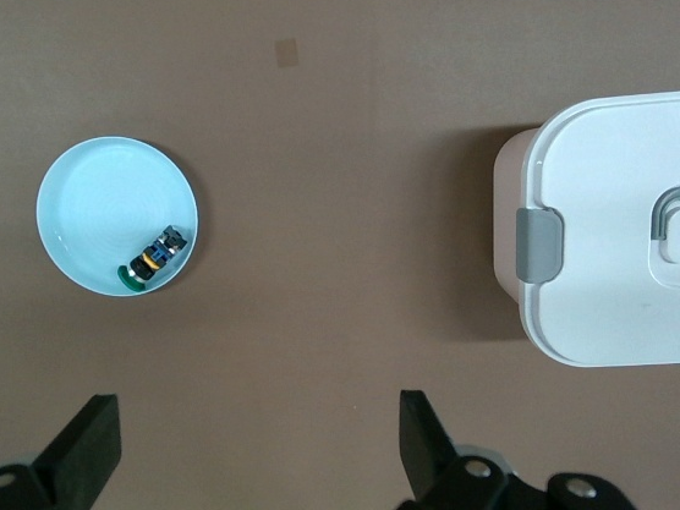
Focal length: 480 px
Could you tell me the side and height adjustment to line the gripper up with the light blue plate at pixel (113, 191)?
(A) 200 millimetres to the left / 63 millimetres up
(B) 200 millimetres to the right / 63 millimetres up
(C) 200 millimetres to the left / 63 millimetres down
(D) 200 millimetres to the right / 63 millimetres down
(A)
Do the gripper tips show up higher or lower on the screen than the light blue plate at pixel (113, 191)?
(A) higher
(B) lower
(B)
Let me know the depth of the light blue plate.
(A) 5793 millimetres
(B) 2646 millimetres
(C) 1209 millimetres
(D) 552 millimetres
(D)
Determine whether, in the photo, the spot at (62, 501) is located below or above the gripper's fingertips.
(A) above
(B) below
(B)
